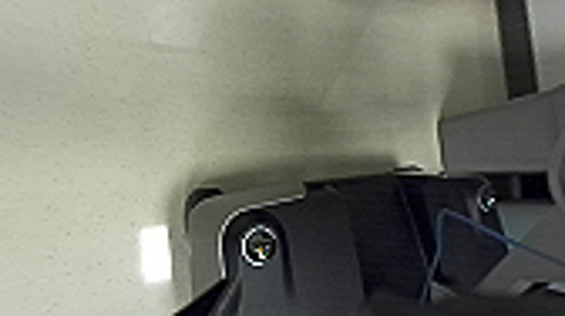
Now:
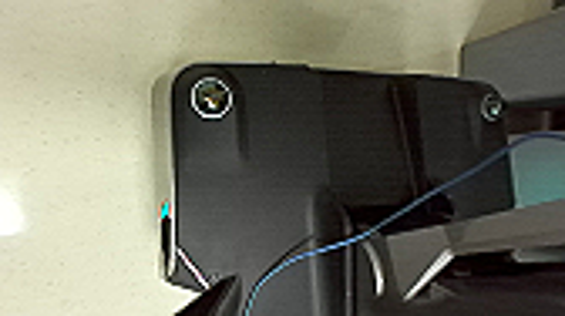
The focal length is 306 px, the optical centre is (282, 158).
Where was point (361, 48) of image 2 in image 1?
[355, 135]
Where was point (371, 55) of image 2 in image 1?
[364, 139]
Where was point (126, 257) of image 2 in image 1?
out of view
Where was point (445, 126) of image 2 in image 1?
[451, 222]
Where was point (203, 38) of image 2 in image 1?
[217, 146]
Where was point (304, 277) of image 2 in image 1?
out of view
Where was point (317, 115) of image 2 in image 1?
[348, 238]
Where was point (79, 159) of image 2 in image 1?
[101, 284]
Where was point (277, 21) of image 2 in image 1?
[281, 121]
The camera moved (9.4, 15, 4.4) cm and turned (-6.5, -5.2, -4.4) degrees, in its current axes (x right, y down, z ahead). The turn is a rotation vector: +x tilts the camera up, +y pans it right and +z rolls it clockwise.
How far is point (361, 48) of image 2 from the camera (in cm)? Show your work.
Same point in image 1: (355, 135)
Lens distortion: small
With the camera's turn undone = (355, 135) rotated by (6.5, 5.2, 4.4) degrees = (389, 106)
Parallax in y = 106 - 48 = 58 px
Pixels from centre = 106 - 158 = -52 px
Depth = (focal length * move down - pixels from centre * move ahead) / parallax = (306 * 15 - (-52) * 4.4) / 58 = (4590 - (-228.8)) / 58 = 4818.8 / 58 = 83.1 cm
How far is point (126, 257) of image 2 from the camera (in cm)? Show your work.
Same point in image 1: out of view, so can't triangulate
Depth ≈ 64.0 cm
